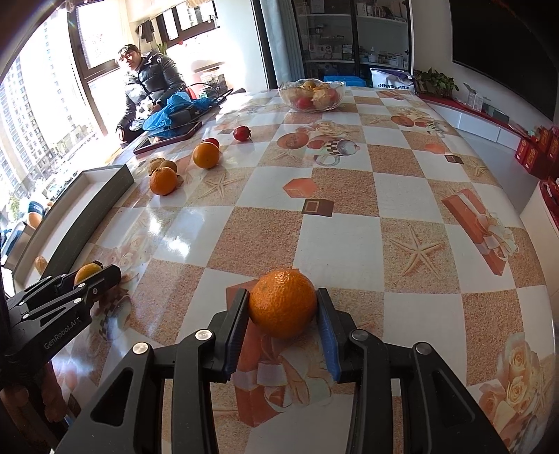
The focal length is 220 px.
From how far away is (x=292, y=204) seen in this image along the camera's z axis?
0.185m

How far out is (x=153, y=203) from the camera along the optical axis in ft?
0.733

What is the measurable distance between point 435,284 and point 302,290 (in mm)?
96

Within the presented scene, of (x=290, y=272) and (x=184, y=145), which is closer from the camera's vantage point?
(x=290, y=272)

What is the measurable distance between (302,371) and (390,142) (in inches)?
10.77

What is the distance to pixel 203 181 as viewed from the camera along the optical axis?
0.761 feet

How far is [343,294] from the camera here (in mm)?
127

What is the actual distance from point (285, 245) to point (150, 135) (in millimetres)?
513

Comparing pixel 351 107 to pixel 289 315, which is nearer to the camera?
pixel 289 315

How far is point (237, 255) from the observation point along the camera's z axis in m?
0.158

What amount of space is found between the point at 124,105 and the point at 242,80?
90.3 cm

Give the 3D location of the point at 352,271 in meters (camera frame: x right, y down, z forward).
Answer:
(0.047, 0.022, 0.136)

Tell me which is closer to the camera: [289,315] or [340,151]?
[289,315]

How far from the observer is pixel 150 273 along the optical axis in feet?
0.518

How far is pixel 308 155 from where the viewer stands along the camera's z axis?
0.234m

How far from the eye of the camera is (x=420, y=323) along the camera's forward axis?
0.105 meters

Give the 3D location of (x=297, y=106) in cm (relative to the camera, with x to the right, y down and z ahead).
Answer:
(2.7, -22.6, 31.8)

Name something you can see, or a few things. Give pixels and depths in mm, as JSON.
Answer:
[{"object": "pebbly mandarin", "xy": [282, 303], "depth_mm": 98}]
